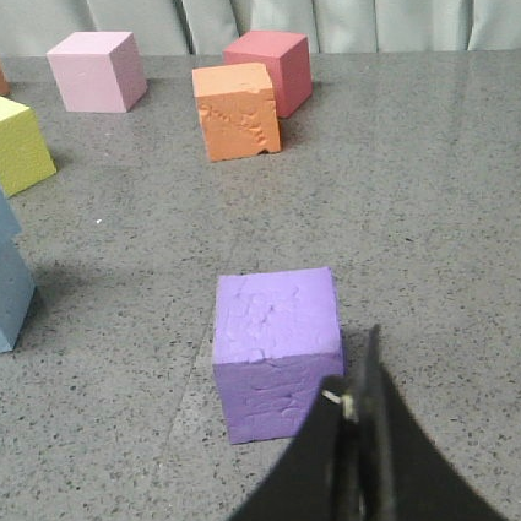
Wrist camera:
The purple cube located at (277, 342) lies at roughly 27.4 centimeters from the camera.
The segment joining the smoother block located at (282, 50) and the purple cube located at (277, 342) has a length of 36.1 centimeters.
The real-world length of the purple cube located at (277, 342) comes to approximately 8.2 centimeters.
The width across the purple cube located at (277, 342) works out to 5.6 centimeters.
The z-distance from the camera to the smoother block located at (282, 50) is 55.4 centimeters.
